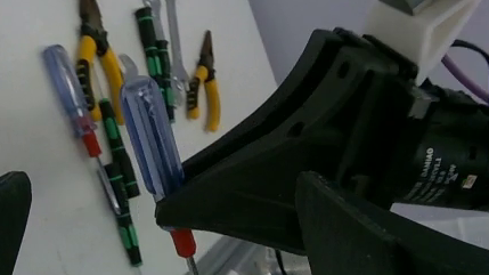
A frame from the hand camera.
1. Of the left or right border of the picture, which does the green-handled screwdriver @ (128, 236) sit away from?
right
2. If the photo is cropped starting at the lower edge, would the green-handled screwdriver @ (128, 236) be removed before the silver open-end wrench @ (179, 73)?
yes
